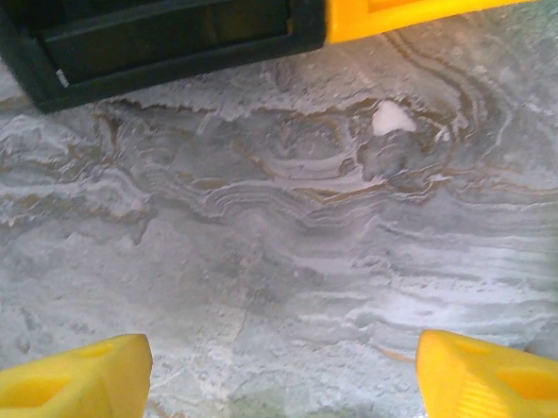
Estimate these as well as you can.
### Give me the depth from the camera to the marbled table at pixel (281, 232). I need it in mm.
Around 172 mm.

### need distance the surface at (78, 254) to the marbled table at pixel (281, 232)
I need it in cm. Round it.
They're about 9 cm apart.

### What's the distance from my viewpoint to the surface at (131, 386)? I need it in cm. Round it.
Estimated at 8 cm.

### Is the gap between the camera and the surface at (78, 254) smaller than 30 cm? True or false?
true

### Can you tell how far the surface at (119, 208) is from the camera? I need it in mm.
It's about 167 mm away.

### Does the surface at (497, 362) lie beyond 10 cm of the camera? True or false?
false

